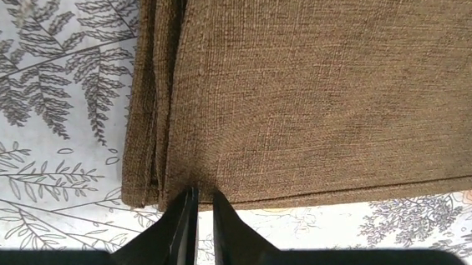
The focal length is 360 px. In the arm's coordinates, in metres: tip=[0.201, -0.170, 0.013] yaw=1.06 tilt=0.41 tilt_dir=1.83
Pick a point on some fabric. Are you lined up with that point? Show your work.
Fabric: pixel (357, 87)
Going straight down, the gripper lands at: (201, 194)
Error right in the image ≈ 0.064 m
Error up in the image ≈ 0.041 m
Image right, in the arm's axes = (cos(yaw), sin(yaw)) = (cos(1.06), sin(1.06)) = (0.489, 0.872)
Image up, in the arm's axes = (-sin(yaw), cos(yaw)) = (-0.872, 0.489)
Move = error right · image right + error up · image up = 0.064 · (0.489, 0.872) + 0.041 · (-0.872, 0.489) = (-0.004, 0.076) m
Target = tip + move = (0.201, -0.170) + (-0.004, 0.076) = (0.197, -0.094) m
Distance to move = √((-0.004)² + 0.076²) = 0.076 m
Lined up (within 0.02 m)? 0.076 ≥ 0.02, so no
